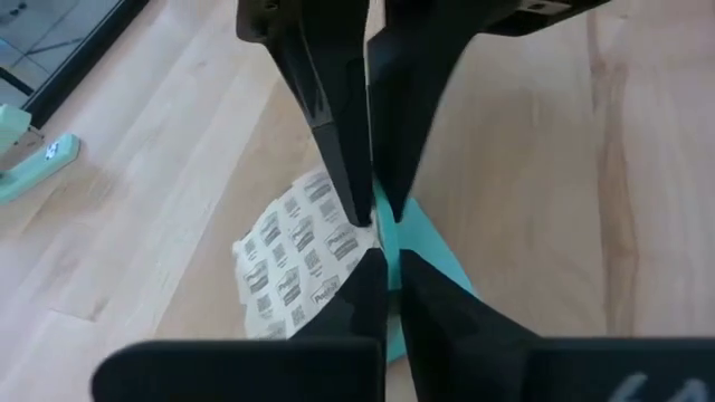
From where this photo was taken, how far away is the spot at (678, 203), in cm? 12.5
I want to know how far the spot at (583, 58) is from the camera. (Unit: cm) 17.3
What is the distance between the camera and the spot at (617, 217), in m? 0.130
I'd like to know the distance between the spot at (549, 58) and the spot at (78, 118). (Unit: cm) 41.0
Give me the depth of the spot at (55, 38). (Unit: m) 3.685
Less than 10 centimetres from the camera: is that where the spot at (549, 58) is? No
